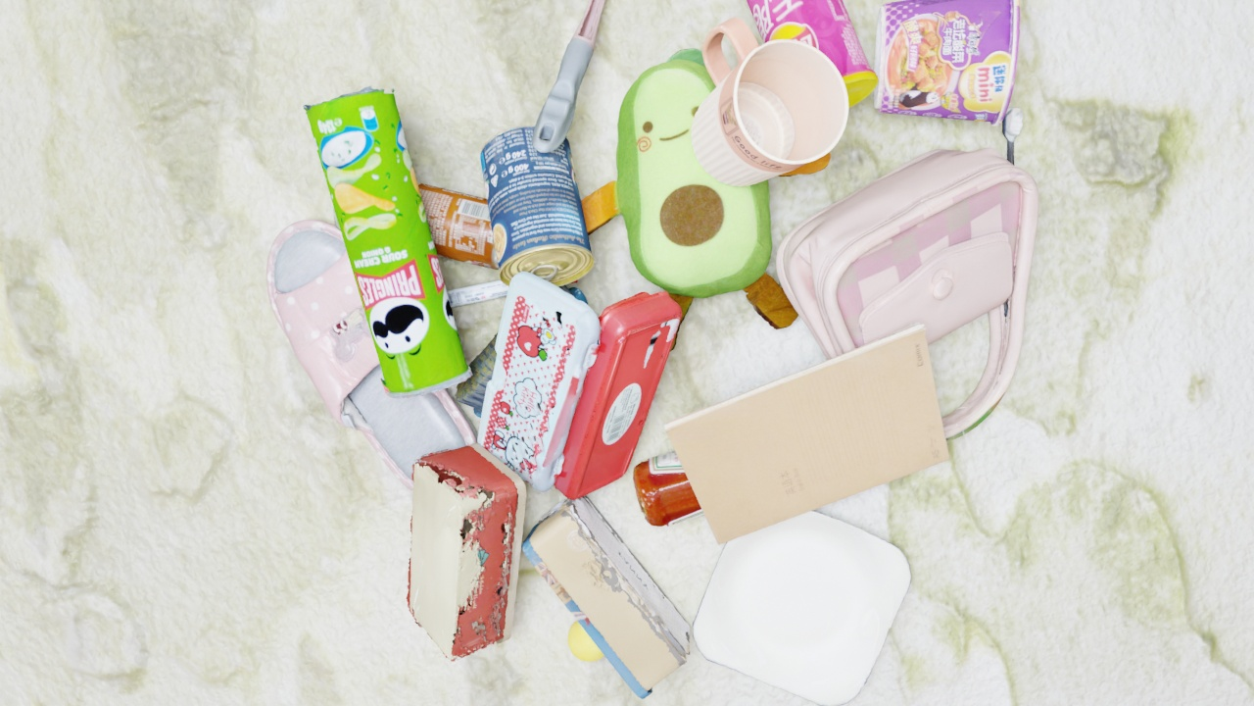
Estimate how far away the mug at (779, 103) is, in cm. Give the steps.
Edge pixels: (737, 19), (737, 186)
Real span across the view ≈ 12.1 cm
Span in pixels = 186 - 19 = 167 px
Focal length ≈ 900 px
Depth = focal length × real span / span in pixels = 900 × 12.1 / 167 = 65.2 cm
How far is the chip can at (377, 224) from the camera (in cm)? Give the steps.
Edge pixels: (347, 94), (430, 391)
Real span across the view ≈ 24.4 cm
Span in pixels = √((430 - 347)² + (391 - 94)²) = 308 px
Depth = focal length × real span / span in pixels = 900 × 24.4 / 308 = 71.3 cm
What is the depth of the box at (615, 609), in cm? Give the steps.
Edge pixels: (547, 515), (672, 672)
Real span across the view ≈ 17.5 cm
Span in pixels = √((672 - 547)² + (672 - 515)²) = 201 px
Depth = focal length × real span / span in pixels = 900 × 17.5 / 201 = 78.4 cm
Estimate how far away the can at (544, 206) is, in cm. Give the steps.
Edge pixels: (526, 127), (556, 285)
Real span across the view ≈ 12.8 cm
Span in pixels = √((556 - 526)² + (285 - 127)²) = 161 px
Depth = focal length × real span / span in pixels = 900 × 12.8 / 161 = 71.6 cm
